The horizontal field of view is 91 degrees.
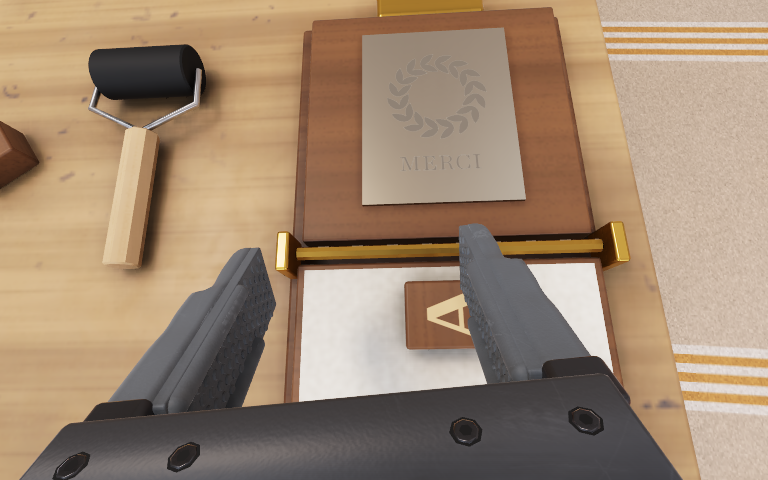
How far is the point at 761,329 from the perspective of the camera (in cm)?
104.6

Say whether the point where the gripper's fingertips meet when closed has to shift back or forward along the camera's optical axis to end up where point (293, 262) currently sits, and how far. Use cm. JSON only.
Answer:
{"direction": "forward", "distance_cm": 7.7}

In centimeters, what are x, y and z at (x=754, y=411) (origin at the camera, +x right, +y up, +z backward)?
(96.9, -44.8, -99.2)

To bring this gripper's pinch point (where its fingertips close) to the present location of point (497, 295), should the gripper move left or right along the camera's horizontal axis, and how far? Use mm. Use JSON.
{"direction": "right", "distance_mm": 39}

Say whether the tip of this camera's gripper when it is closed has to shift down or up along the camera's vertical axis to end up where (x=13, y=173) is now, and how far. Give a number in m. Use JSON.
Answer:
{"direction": "up", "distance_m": 0.061}

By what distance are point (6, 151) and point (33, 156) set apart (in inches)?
0.73

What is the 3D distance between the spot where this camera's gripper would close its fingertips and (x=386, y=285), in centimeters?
7.3

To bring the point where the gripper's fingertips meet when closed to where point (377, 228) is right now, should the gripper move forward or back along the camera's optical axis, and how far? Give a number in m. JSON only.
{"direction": "forward", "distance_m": 0.081}

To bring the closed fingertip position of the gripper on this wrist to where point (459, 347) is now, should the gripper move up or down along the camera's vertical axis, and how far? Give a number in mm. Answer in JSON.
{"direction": "down", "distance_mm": 43}

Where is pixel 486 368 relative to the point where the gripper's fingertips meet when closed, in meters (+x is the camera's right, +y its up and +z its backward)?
(0.038, -0.027, 0.042)

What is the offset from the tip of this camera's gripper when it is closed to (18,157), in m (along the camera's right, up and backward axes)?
(-0.261, 0.072, -0.127)

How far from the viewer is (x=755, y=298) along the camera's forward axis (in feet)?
3.509

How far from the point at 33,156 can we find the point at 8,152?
0.058 ft

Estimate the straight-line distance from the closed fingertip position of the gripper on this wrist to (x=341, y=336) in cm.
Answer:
7.9

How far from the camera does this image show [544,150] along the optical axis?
0.242 metres

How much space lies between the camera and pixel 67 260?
0.889 ft

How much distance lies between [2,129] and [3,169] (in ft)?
0.096

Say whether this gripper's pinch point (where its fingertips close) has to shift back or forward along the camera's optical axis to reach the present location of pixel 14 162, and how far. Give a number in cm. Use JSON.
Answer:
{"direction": "forward", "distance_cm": 12.8}

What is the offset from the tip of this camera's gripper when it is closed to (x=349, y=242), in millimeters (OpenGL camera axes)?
(-13, 9, -83)

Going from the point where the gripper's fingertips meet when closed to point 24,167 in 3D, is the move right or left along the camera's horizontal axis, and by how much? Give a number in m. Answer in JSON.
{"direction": "left", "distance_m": 0.265}
